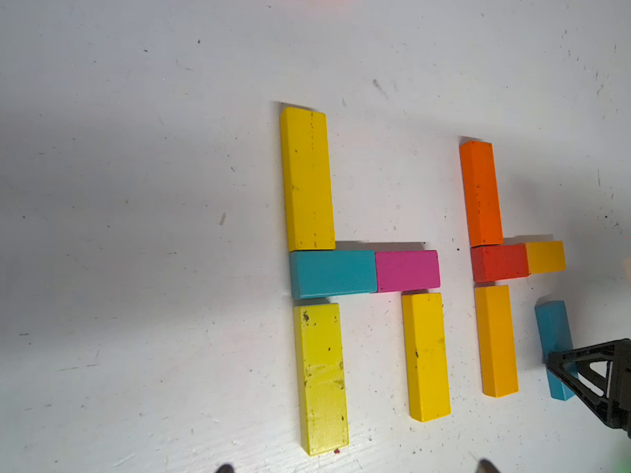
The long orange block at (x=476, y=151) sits 31.2 cm from the camera.
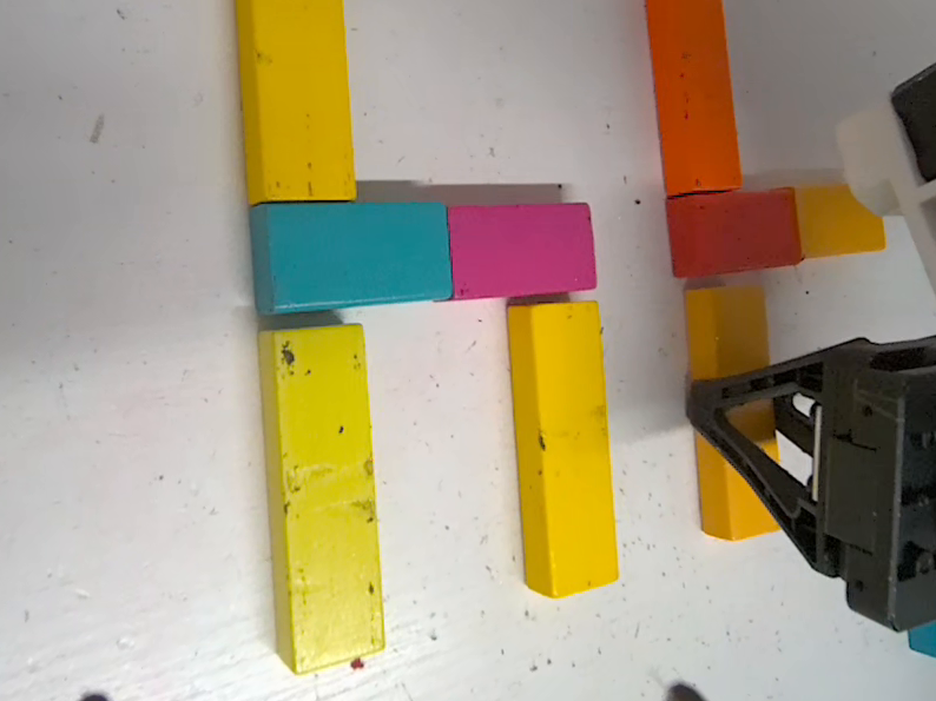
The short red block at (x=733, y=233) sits 30.7 cm from the camera.
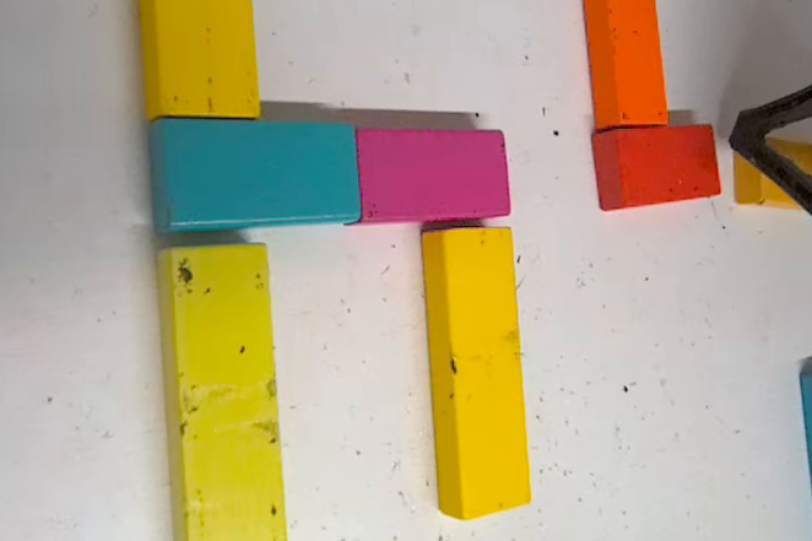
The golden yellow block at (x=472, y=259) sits 27.5 cm from the camera.
